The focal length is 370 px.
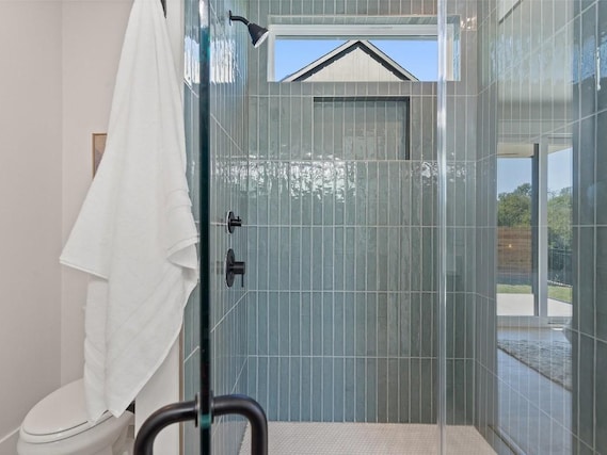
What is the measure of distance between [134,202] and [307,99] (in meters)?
1.33

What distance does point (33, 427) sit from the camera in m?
1.06

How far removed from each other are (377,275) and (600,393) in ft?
3.45

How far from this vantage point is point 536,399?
1.28 metres

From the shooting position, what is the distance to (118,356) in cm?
81

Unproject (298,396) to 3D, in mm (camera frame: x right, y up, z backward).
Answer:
(-27, -902, -1947)

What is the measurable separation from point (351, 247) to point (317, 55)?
3.53ft

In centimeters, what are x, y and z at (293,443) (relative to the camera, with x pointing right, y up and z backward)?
(-4, -104, -175)

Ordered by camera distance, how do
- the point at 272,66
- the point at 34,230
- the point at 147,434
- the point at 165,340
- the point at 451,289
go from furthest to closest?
the point at 272,66
the point at 451,289
the point at 34,230
the point at 165,340
the point at 147,434

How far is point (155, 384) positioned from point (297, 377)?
1188 mm

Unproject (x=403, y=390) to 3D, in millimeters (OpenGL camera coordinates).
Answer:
(538, -873, -1935)

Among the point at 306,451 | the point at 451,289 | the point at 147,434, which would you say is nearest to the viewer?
the point at 147,434

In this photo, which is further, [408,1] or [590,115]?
[408,1]

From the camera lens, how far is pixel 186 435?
928 millimetres

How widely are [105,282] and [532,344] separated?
1.40 m

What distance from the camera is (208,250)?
44 cm

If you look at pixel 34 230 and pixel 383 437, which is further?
pixel 383 437

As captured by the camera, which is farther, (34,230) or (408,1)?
(408,1)

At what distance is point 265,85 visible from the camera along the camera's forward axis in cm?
193

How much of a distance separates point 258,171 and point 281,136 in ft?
0.71

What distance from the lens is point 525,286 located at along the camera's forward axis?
1326 mm

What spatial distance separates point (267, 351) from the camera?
195 cm

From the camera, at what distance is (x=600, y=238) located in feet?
3.39
